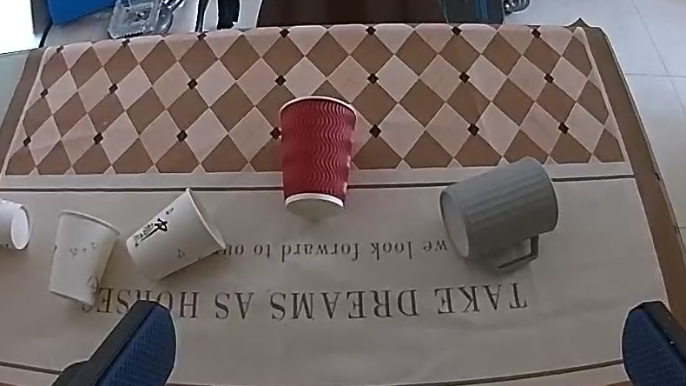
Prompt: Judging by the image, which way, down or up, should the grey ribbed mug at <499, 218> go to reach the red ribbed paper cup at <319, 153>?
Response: up

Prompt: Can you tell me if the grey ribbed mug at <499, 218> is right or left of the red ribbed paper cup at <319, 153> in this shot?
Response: right

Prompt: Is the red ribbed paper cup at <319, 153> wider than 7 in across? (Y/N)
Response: N

